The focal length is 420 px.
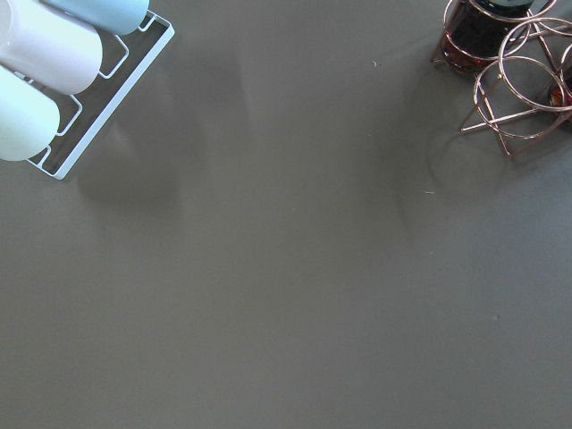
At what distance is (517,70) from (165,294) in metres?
0.462

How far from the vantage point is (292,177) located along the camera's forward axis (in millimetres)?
459

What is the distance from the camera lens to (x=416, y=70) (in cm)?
47.6

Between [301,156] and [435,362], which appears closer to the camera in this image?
[435,362]

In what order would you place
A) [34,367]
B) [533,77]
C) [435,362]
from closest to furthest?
[435,362] → [34,367] → [533,77]

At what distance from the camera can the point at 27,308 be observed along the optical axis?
0.449 metres

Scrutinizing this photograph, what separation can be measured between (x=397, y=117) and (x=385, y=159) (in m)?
0.052

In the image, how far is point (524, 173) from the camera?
442 mm

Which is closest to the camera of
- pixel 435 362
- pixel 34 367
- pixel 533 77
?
pixel 435 362

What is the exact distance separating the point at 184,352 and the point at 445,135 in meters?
0.363

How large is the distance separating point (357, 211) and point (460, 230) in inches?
4.24

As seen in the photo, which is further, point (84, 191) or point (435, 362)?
point (84, 191)

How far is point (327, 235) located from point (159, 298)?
0.624ft

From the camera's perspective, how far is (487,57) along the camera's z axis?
1.397ft

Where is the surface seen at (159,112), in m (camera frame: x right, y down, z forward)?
(-0.149, -0.123, 0.488)

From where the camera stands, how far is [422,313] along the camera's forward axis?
41.9cm

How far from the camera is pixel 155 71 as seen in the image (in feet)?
1.640

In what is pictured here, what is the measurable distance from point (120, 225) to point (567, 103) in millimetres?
480

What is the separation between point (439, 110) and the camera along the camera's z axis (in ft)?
1.523

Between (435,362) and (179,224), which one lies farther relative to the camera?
(179,224)

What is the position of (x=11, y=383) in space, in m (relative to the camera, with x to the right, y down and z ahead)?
(-0.288, 0.175, 0.432)

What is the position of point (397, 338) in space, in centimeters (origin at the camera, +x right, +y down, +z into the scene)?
(11.1, 12.1, 41.5)

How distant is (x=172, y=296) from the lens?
1.445ft
